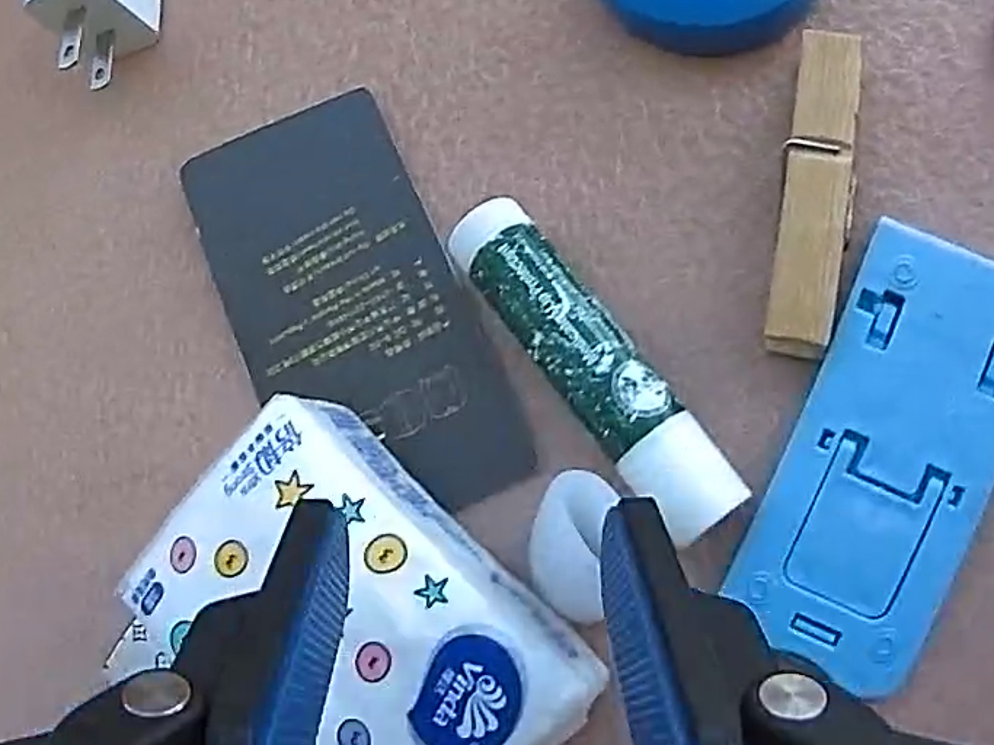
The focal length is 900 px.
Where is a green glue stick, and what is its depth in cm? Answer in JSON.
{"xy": [511, 265], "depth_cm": 15.6}
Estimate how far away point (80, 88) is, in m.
0.23
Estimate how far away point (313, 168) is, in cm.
19.3
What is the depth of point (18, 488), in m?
0.20
